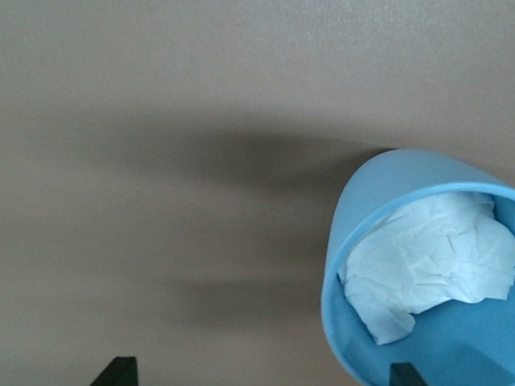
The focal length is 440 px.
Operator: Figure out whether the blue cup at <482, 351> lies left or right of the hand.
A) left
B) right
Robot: B
